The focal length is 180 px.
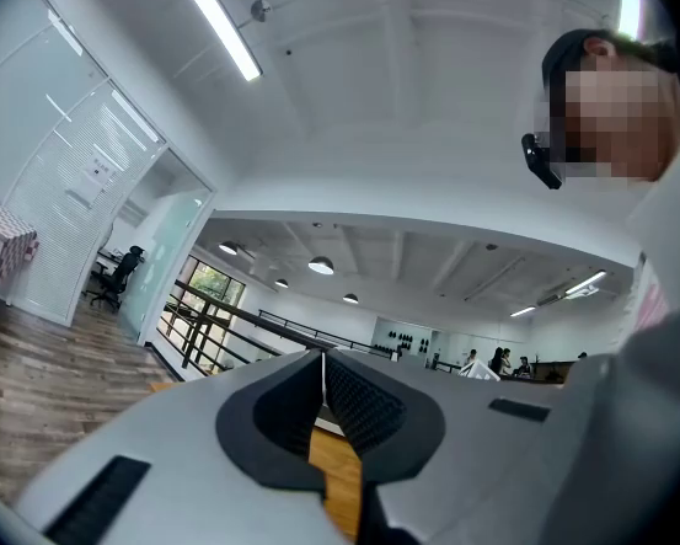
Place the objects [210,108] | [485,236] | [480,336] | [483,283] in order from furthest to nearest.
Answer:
[480,336]
[483,283]
[210,108]
[485,236]

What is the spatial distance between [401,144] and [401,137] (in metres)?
0.173

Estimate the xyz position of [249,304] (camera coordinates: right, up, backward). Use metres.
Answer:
(-4.082, -1.499, -7.759)

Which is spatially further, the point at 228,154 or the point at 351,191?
the point at 228,154

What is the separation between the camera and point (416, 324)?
684.0cm

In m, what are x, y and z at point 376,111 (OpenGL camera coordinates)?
(0.566, 2.223, -2.049)

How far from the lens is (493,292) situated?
531.2 cm

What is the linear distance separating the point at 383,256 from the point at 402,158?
3992 millimetres

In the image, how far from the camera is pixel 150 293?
174.0 centimetres

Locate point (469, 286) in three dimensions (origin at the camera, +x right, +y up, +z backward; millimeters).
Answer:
(4394, -507, -5746)

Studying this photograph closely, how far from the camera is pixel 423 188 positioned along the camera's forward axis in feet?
5.482

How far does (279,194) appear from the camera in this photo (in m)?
2.133

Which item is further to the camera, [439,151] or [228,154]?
[228,154]

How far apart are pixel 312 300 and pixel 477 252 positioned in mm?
6178

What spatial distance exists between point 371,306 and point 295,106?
682.6 centimetres

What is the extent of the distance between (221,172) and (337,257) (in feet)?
15.468

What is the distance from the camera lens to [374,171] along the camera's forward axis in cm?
191.7

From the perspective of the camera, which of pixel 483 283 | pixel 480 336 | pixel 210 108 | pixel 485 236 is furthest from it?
pixel 480 336

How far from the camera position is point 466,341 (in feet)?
20.812

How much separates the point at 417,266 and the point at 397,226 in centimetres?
445.9

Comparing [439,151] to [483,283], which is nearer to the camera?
[439,151]

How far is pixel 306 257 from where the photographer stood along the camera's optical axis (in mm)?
7002

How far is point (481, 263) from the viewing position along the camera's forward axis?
14.718 feet
